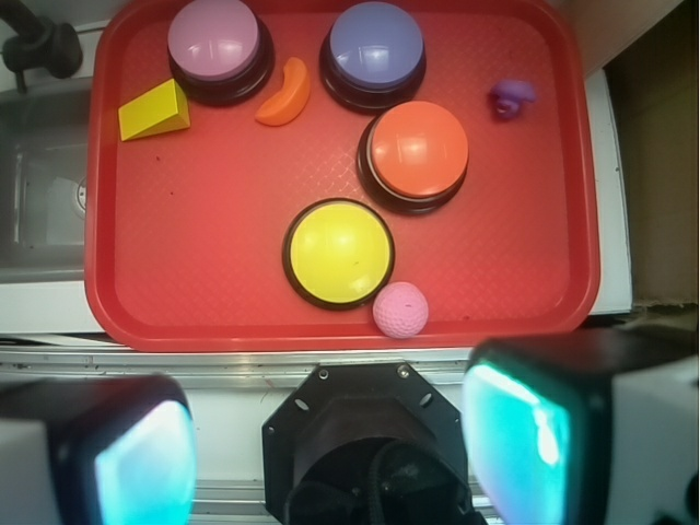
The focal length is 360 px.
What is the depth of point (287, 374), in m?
0.283
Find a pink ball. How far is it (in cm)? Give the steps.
Pixel: (399, 308)
Edge pixels: (380, 290), (421, 330)
Size in pixels = √((421 - 380)² + (330 - 290)²) = 57 px
True size ≈ 4.2 cm
Distance from the camera = focal length × true size / size in pixels = 360 × 4.2 / 57 = 26.5 cm
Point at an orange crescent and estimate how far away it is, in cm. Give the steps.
Pixel: (286, 94)
Edge pixels: (270, 126), (306, 66)
Size in pixels = √((306 - 270)² + (126 - 66)²) = 70 px
True size ≈ 5.5 cm
Distance from the camera = focal length × true size / size in pixels = 360 × 5.5 / 70 = 28.3 cm
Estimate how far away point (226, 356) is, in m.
0.281
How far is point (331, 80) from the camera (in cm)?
27.9
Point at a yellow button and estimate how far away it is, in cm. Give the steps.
Pixel: (339, 253)
Edge pixels: (298, 293), (377, 214)
Size in pixels = √((377 - 298)² + (293 - 214)²) = 112 px
True size ≈ 8.3 cm
Distance from the camera = focal length × true size / size in pixels = 360 × 8.3 / 112 = 26.7 cm
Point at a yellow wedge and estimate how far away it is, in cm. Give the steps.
Pixel: (152, 111)
Edge pixels: (148, 91), (157, 135)
Size in pixels = √((157 - 148)² + (135 - 91)²) = 45 px
True size ≈ 3.4 cm
Distance from the camera = focal length × true size / size in pixels = 360 × 3.4 / 45 = 27.2 cm
